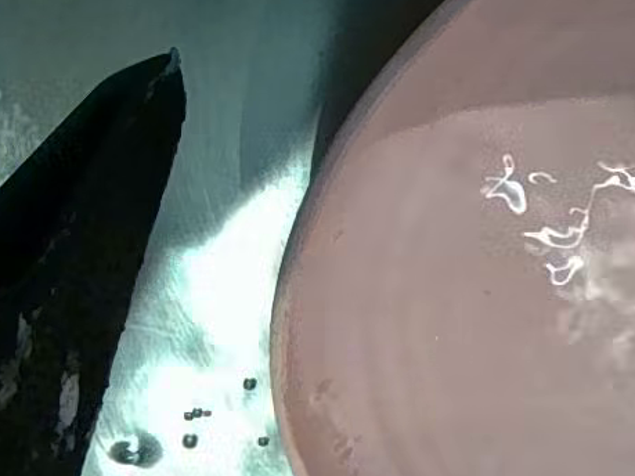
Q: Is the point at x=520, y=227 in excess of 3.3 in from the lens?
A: yes
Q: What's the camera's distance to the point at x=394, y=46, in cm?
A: approximately 13.6 cm
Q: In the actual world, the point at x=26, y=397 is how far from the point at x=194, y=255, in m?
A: approximately 0.078 m
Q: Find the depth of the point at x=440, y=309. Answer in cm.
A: approximately 14.2 cm
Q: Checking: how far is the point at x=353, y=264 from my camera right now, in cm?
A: approximately 13.4 cm
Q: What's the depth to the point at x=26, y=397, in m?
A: approximately 0.087 m
